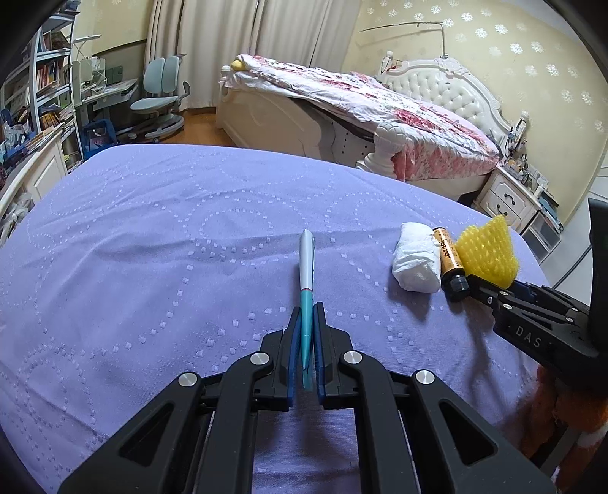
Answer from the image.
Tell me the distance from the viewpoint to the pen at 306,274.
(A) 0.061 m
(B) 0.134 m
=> B
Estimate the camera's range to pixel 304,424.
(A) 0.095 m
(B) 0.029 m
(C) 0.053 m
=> A
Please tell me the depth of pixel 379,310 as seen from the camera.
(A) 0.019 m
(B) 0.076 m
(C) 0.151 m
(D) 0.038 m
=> C
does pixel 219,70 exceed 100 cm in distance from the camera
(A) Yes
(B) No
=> A
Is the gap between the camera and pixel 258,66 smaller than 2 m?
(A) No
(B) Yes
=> B
